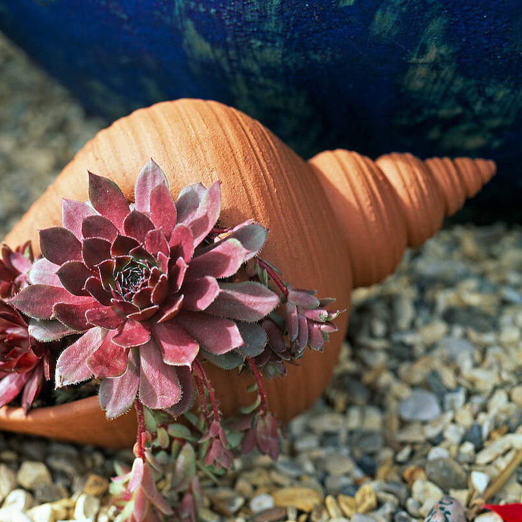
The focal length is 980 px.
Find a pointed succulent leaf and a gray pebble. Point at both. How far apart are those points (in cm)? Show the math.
Pointed succulent leaf: at (157, 379), depth ≈ 32.7 cm
Gray pebble: at (446, 474), depth ≈ 37.9 cm
Offset in the image plane ≈ 11.9 cm
Depth offset = 37.9 − 32.7 = 5.2 cm
Total distance = √(offset in the image plane² + depth offset²) = √(11.9² + 5.2²) = 13.0 cm
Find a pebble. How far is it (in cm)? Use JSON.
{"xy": [297, 498], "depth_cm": 38.1}
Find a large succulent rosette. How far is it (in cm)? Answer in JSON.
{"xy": [145, 290], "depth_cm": 32.1}
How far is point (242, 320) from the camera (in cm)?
32.8
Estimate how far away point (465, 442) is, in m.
0.394
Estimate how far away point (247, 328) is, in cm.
33.4
